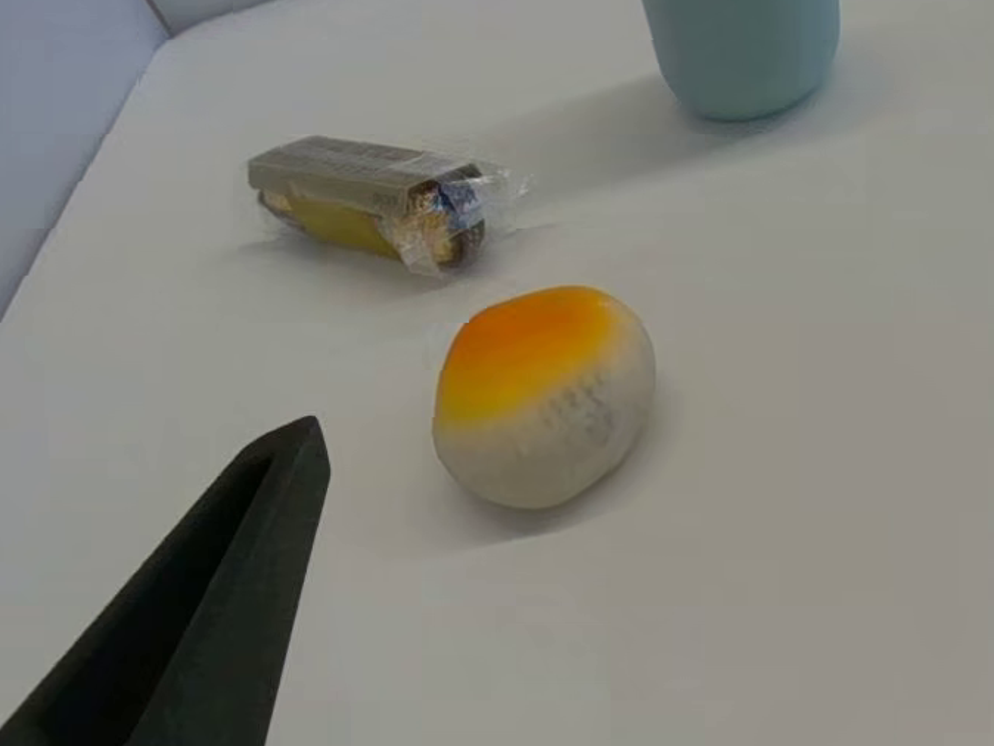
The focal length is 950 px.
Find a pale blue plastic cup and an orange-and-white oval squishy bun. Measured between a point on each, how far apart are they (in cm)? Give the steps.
Pale blue plastic cup: pixel (738, 19), depth ~ 32.1 cm
Orange-and-white oval squishy bun: pixel (544, 394), depth ~ 23.9 cm
Gap across the image ~ 14.8 cm
Depth gap = 32.1 - 23.9 = 8.2 cm
Straight-line distance = sqrt(gap across the image**2 + depth gap**2) = sqrt(14.8**2 + 8.2**2) = 16.9 cm
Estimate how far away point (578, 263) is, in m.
0.328
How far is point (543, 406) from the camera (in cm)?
23.8
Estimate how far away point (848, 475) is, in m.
0.239
